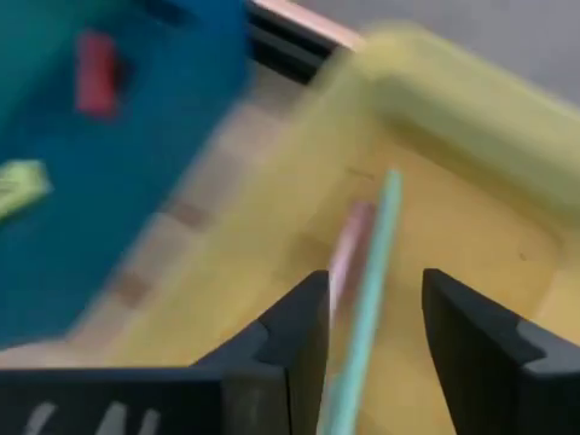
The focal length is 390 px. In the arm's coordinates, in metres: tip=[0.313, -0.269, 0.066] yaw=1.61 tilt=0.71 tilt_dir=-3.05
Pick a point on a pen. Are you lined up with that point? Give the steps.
Pen: pixel (365, 290)
Spot straight below the gripper: (374, 312)
Offset right in the picture ~ -0.004 m
Offset up in the picture ~ 0.009 m
Picture right, in the arm's axes = (cos(yaw), sin(yaw)) = (cos(1.61), sin(1.61)) = (-0.039, 0.999)
Picture up, in the arm's axes = (-sin(yaw), cos(yaw)) = (-0.999, -0.039)
Move = offset right * picture right + offset up * picture up = -0.004 * (-0.039, 0.999) + 0.009 * (-0.999, -0.039) = (-0.009, -0.004) m
Target = tip + move = (0.313, -0.269) + (-0.009, -0.004) = (0.304, -0.273) m
Length of the move = sqrt((-0.009)**2 + (-0.004)**2) = 0.010 m
Lined up (within 0.02 m)? 0.010 < 0.02, so yes
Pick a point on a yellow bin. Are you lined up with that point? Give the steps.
Yellow bin: pixel (554, 181)
Spot straight below the gripper: (374, 312)
Offset right in the picture ~ 0.078 m
Offset up in the picture ~ 0.052 m
Picture right, in the arm's axes = (cos(yaw), sin(yaw)) = (cos(1.61), sin(1.61)) = (-0.039, 0.999)
Picture up, in the arm's axes = (-sin(yaw), cos(yaw)) = (-0.999, -0.039)
Move = offset right * picture right + offset up * picture up = 0.078 * (-0.039, 0.999) + 0.052 * (-0.999, -0.039) = (-0.055, 0.076) m
Target = tip + move = (0.313, -0.269) + (-0.055, 0.076) = (0.258, -0.193) m
Length of the move = sqrt((-0.055)**2 + 0.076**2) = 0.094 m
Lined up (within 0.02 m)? 0.094 >= 0.02, so no
